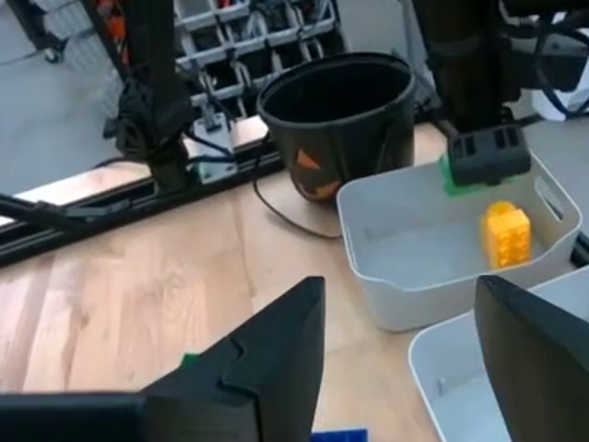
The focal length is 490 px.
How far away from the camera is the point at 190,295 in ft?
1.772

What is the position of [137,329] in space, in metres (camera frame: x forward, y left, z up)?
(0.522, 0.159, -0.112)

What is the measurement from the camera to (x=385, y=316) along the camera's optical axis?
0.420m

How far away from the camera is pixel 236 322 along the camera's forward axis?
19.44 inches

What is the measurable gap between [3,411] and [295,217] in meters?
0.554

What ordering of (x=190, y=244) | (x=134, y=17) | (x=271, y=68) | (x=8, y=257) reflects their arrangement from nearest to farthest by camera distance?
(x=134, y=17)
(x=190, y=244)
(x=8, y=257)
(x=271, y=68)

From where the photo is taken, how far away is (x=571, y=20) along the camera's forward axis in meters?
0.287

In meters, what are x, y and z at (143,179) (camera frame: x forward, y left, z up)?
(0.715, 0.210, 0.059)

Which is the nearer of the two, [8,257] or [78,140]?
[8,257]

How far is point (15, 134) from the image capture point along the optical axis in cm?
316.1

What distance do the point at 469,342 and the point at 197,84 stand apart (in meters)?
2.044

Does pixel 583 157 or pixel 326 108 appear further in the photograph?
pixel 583 157

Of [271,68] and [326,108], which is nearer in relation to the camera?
[326,108]

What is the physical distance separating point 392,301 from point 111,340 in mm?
297

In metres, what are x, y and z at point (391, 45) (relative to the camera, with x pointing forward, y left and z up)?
(2.897, -0.597, 1.072)

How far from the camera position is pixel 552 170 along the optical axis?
1.768 meters

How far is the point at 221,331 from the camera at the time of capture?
489 mm

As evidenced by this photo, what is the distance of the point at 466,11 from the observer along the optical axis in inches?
12.21

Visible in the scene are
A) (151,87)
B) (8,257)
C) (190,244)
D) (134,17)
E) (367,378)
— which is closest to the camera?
(367,378)

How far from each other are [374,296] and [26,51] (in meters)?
4.922

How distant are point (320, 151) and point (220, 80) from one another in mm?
1873

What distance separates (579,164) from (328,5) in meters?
1.245

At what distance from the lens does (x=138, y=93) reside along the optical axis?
1.859 ft
